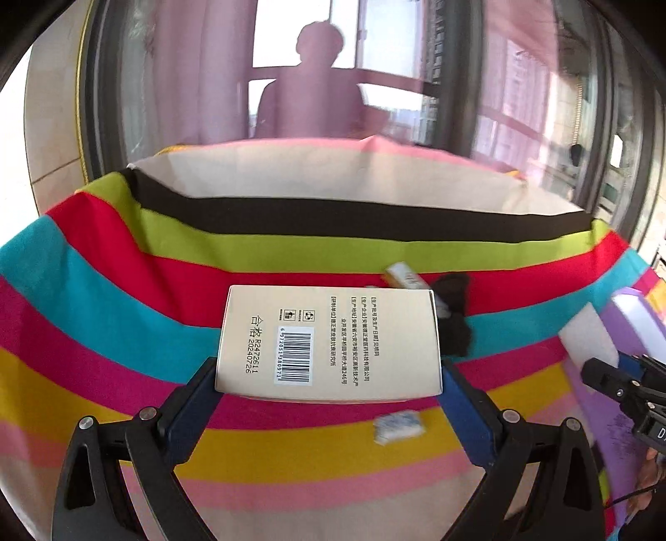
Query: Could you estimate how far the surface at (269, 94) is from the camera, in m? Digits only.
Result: 0.296
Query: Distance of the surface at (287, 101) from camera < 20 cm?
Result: no
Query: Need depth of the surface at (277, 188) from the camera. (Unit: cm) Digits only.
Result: 27.6
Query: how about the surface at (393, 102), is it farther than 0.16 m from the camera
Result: yes
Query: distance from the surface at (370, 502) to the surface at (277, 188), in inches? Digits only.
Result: 12.3
